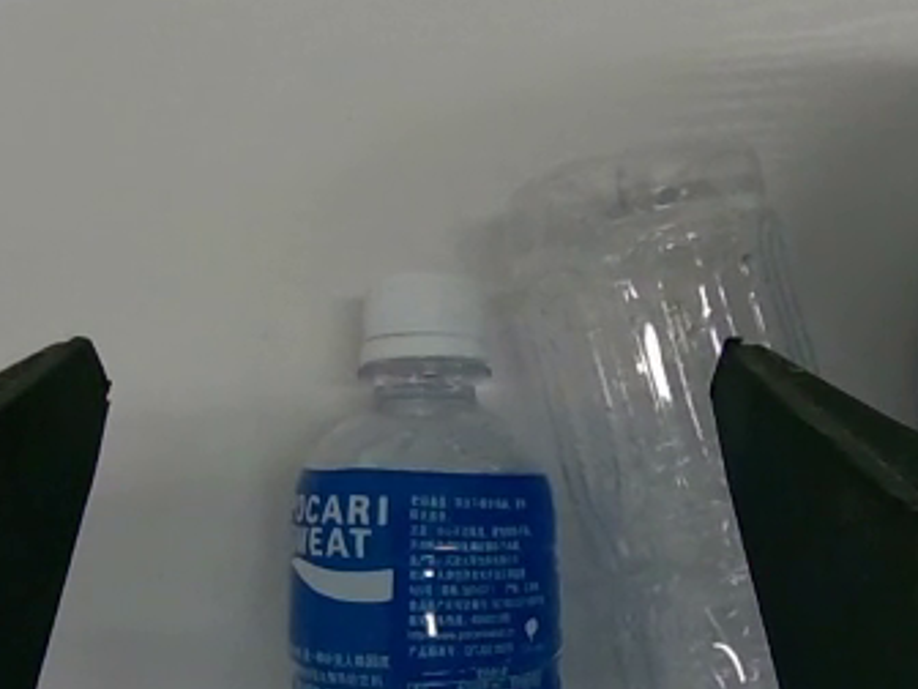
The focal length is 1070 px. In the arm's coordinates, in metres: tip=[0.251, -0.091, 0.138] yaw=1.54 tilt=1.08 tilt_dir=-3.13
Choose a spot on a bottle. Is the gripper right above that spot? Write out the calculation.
Bottle: pixel (422, 512)
Where the gripper would land: (456, 402)
Offset right in the image ≈ -0.006 m
Offset up in the image ≈ -0.024 m
Image right, in the arm's axes = (cos(yaw), sin(yaw)) = (cos(1.54), sin(1.54)) = (0.031, 1.000)
Image up, in the arm's axes = (-sin(yaw), cos(yaw)) = (-1.000, 0.031)
Move = offset right × image right + offset up × image up = -0.006 × (0.031, 1.000) + (-0.024) × (-1.000, 0.031) = (0.024, -0.007) m
Goal = tip + move = (0.251, -0.091) + (0.024, -0.007) = (0.275, -0.098) m
Length of the move = √(0.024² + (-0.007)²) = 0.025 m
Lined up (within 0.02 m)? 0.025 ≥ 0.02, so no
